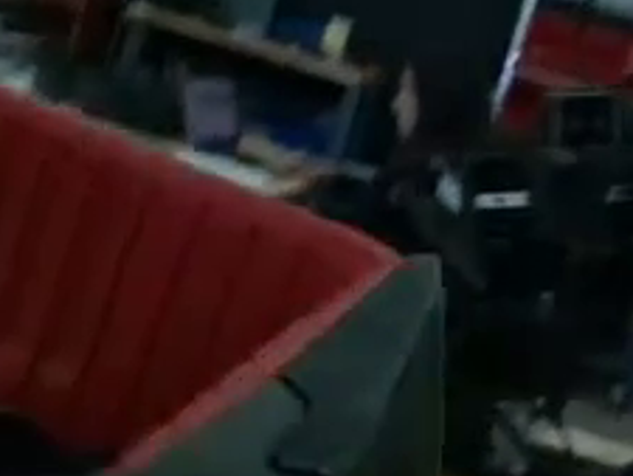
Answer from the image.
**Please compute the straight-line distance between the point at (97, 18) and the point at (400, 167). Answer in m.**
About 4.879 m, straight-line.

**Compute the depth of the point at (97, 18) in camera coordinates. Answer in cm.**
Roughly 546.7 cm from the viewpoint.

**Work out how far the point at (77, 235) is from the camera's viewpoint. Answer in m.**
Maybe 0.578 m.

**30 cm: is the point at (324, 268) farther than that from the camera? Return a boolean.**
true

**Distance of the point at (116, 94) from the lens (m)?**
About 2.467 m.

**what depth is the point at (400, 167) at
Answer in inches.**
Around 36.8 in.

